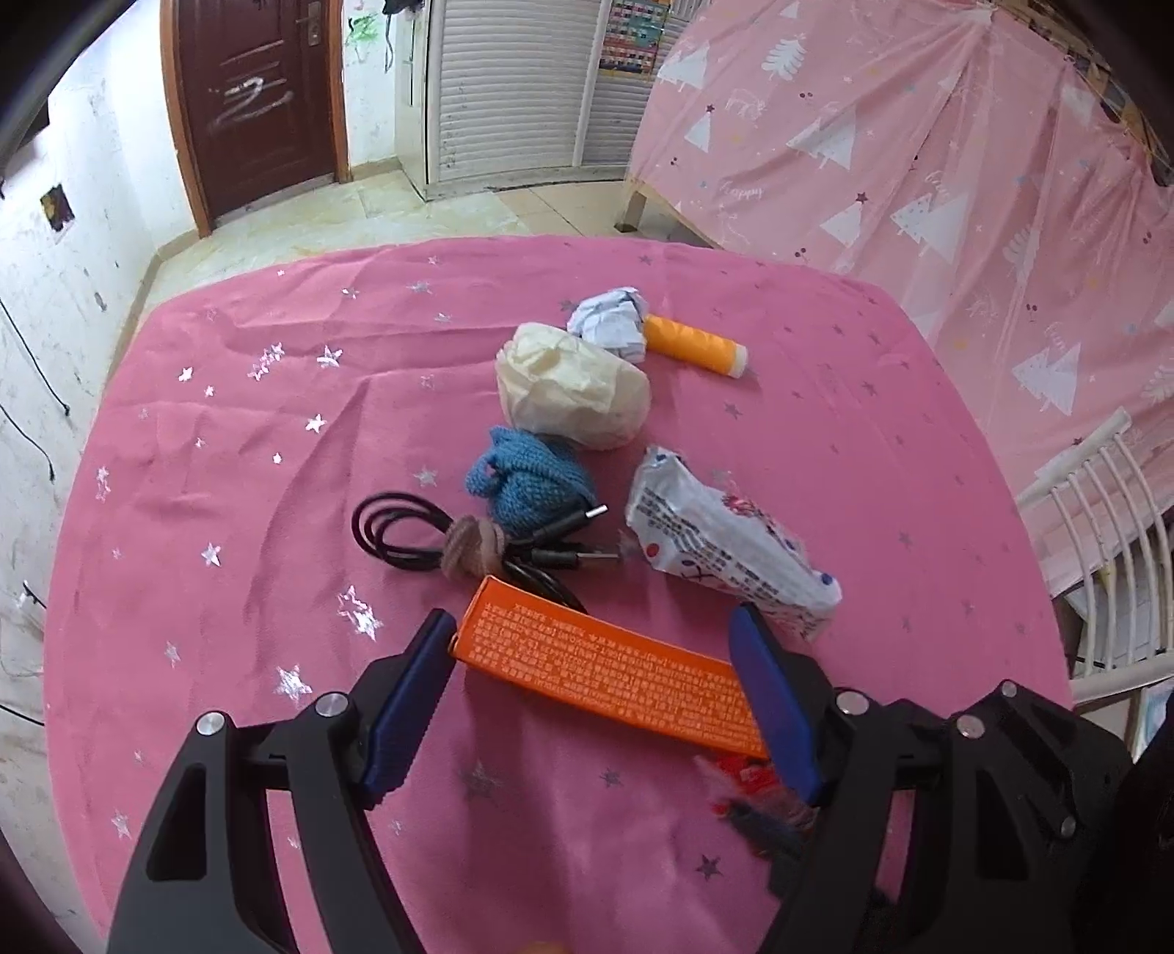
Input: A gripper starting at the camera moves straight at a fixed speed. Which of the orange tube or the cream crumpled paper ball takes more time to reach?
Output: the orange tube
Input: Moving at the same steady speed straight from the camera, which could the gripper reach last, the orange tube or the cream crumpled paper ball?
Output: the orange tube
